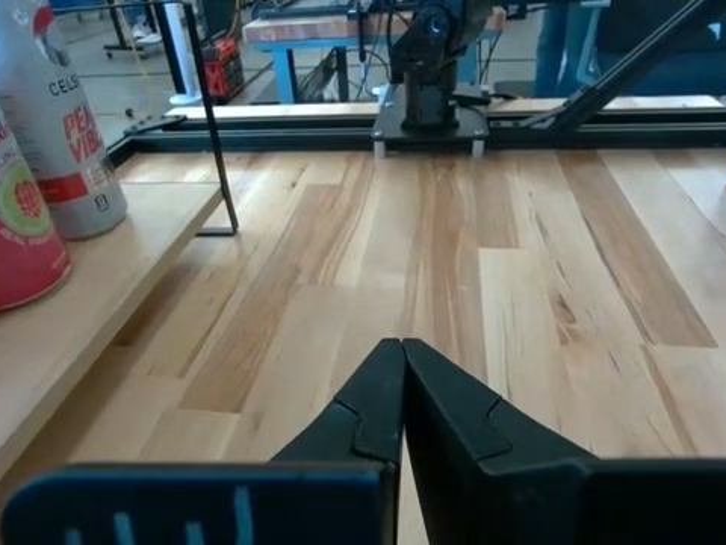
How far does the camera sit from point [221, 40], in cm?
346.4 centimeters
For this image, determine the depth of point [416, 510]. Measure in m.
0.215 meters
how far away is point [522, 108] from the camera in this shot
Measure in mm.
639 millimeters
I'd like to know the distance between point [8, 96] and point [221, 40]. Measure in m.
3.630 meters
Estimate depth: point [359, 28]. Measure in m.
1.484 meters
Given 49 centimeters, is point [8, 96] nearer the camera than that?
yes
